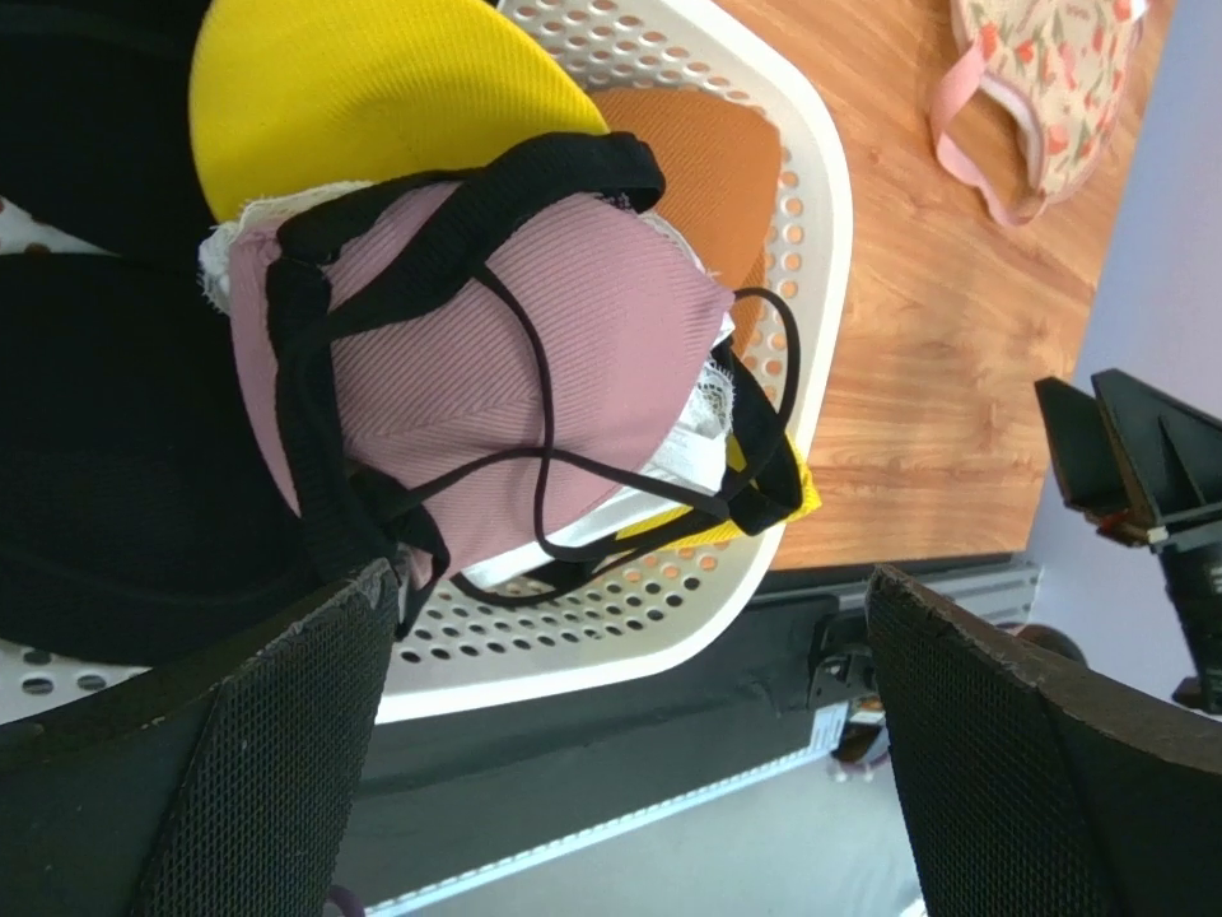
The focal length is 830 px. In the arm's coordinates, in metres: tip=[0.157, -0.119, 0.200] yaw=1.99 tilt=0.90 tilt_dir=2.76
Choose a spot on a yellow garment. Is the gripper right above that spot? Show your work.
Yellow garment: pixel (353, 91)
Where the gripper would land: (369, 446)
Offset right in the picture ~ 0.014 m
Offset up in the picture ~ 0.093 m
Picture right, in the arm's axes = (cos(yaw), sin(yaw)) = (cos(1.99), sin(1.99)) = (-0.407, 0.913)
Picture up, in the arm's axes = (-sin(yaw), cos(yaw)) = (-0.913, -0.407)
Move = offset right * picture right + offset up * picture up = 0.014 * (-0.407, 0.913) + 0.093 * (-0.913, -0.407) = (-0.091, -0.025) m
Goal = tip + move = (0.157, -0.119) + (-0.091, -0.025) = (0.066, -0.144) m
Length of the move = sqrt((-0.091)**2 + (-0.025)**2) = 0.094 m
Lined up (within 0.02 m)? 0.094 >= 0.02, so no
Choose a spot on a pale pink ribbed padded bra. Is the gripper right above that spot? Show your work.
Pale pink ribbed padded bra: pixel (438, 396)
Where the gripper would land: (369, 446)
Offset right in the picture ~ 0.014 m
Offset up in the picture ~ 0.015 m
Picture right, in the arm's axes = (cos(yaw), sin(yaw)) = (cos(1.99), sin(1.99)) = (-0.407, 0.913)
Picture up, in the arm's axes = (-sin(yaw), cos(yaw)) = (-0.913, -0.407)
Move = offset right * picture right + offset up * picture up = 0.014 * (-0.407, 0.913) + 0.015 * (-0.913, -0.407) = (-0.019, 0.007) m
Goal = tip + move = (0.157, -0.119) + (-0.019, 0.007) = (0.138, -0.112) m
Length of the move = sqrt((-0.019)**2 + 0.007**2) = 0.02025 m
Lined up (within 0.02 m)? 0.02025 >= 0.02, so no
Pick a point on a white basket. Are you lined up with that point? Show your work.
White basket: pixel (484, 657)
Where the gripper would land: (369, 446)
Offset right in the picture ~ 0.044 m
Offset up in the picture ~ -0.090 m
Picture right, in the arm's axes = (cos(yaw), sin(yaw)) = (cos(1.99), sin(1.99)) = (-0.407, 0.913)
Picture up, in the arm's axes = (-sin(yaw), cos(yaw)) = (-0.913, -0.407)
Move = offset right * picture right + offset up * picture up = 0.044 * (-0.407, 0.913) + (-0.090) * (-0.913, -0.407) = (0.064, 0.077) m
Goal = tip + move = (0.157, -0.119) + (0.064, 0.077) = (0.221, -0.042) m
Length of the move = sqrt(0.064**2 + 0.077**2) = 0.100 m
Lined up (within 0.02 m)? 0.100 >= 0.02, so no
